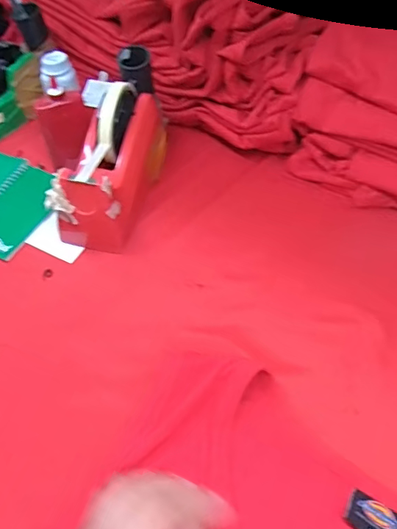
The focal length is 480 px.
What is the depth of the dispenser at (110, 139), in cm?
55.6
